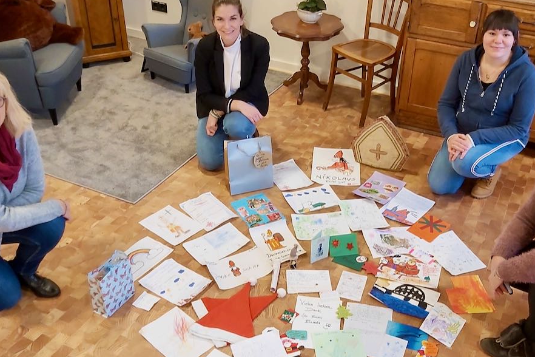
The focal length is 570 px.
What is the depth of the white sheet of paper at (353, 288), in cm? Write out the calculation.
Opposite edges: (354, 272), (348, 300)
Actual size ≈ 12.5 cm
Size in pixels = √((354 - 348)² + (300 - 272)²) = 29 px
Depth = focal length · actual size / size in pixels = 570 · 12.5 / 29 = 245.7 cm
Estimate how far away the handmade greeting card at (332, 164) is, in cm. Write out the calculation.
Opposite edges: (311, 167), (360, 167)
Actual size ≈ 28.4 cm
Size in pixels = 360 - 311 = 49 px
Depth = focal length · actual size / size in pixels = 570 · 28.4 / 49 = 330.4 cm
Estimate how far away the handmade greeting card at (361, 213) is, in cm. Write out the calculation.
Opposite edges: (340, 201), (389, 225)
Actual size ≈ 27.8 cm
Size in pixels = √((389 - 340)² + (225 - 201)²) = 55 px
Depth = focal length · actual size / size in pixels = 570 · 27.8 / 55 = 288.1 cm
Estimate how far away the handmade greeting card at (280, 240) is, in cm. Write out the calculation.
Opposite edges: (249, 228), (305, 252)
Actual size ≈ 29.3 cm
Size in pixels = √((305 - 249)² + (252 - 228)²) = 61 px
Depth = focal length · actual size / size in pixels = 570 · 29.3 / 61 = 273.8 cm
